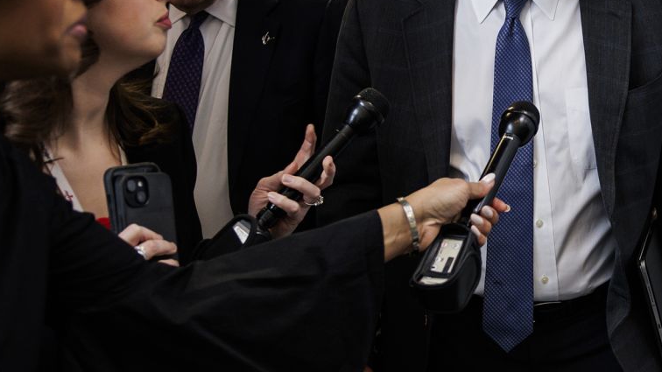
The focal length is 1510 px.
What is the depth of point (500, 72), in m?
1.870
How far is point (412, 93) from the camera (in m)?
1.906
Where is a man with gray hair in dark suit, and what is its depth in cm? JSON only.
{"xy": [583, 99], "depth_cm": 186.1}
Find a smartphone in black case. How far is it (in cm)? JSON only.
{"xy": [141, 199], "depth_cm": 157.5}
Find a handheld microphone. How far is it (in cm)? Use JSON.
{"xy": [457, 237], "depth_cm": 157.6}
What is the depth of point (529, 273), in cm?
182.8
